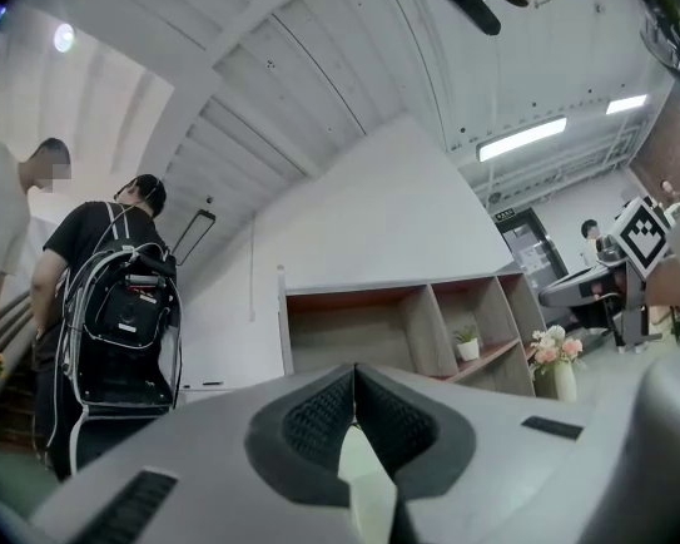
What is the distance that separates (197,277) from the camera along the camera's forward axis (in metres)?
2.800

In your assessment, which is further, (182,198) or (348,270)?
(182,198)

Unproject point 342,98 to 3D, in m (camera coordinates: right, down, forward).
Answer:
(0.005, -1.399, 1.208)

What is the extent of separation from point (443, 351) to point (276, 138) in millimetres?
1666

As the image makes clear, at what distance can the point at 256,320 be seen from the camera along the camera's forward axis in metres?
1.609

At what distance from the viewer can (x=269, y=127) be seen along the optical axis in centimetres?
116.0

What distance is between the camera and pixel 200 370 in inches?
79.26

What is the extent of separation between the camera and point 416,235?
991 mm

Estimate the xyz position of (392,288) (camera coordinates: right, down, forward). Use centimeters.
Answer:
(10.8, 3.5, 37.8)

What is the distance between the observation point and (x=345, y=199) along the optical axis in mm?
1380

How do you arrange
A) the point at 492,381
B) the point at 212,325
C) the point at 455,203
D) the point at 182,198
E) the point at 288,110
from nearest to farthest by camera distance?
the point at 492,381 → the point at 455,203 → the point at 288,110 → the point at 182,198 → the point at 212,325

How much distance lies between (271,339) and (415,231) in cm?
131.9

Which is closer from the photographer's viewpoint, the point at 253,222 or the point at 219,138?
the point at 219,138

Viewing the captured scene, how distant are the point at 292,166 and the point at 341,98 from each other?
2.613 feet

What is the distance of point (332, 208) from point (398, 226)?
1.926 ft

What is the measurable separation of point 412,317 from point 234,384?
1.927m

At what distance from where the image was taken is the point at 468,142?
161.9cm

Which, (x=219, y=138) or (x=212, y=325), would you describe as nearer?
(x=219, y=138)

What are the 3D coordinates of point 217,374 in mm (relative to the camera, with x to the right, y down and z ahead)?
(-1392, 1145, 1783)

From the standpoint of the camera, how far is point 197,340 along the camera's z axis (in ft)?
7.342

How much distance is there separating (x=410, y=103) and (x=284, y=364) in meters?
2.029

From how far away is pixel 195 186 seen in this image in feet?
5.374

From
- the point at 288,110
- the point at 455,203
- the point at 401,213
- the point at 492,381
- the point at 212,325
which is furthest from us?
the point at 212,325
